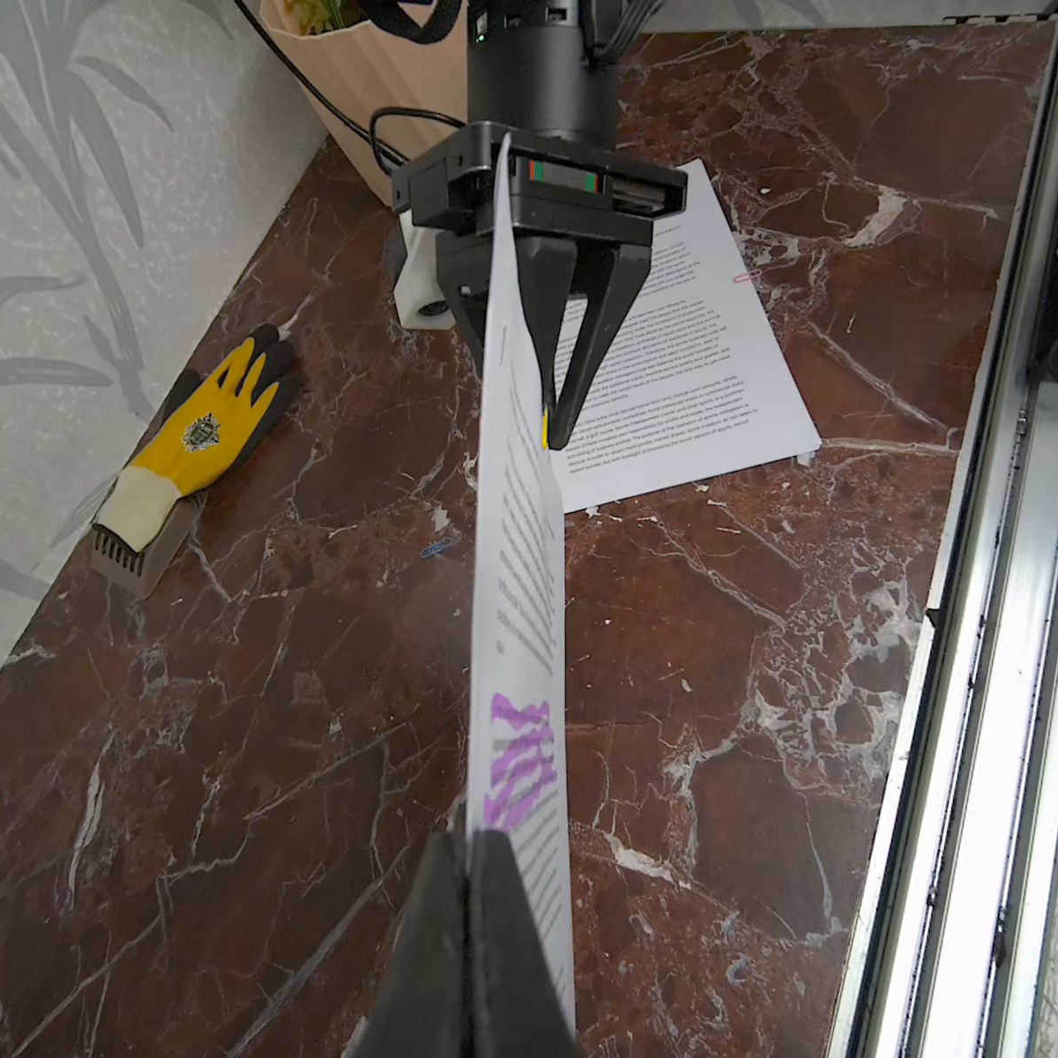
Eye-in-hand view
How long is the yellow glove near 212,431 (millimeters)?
231mm
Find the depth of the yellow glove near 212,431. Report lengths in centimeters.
57.6cm
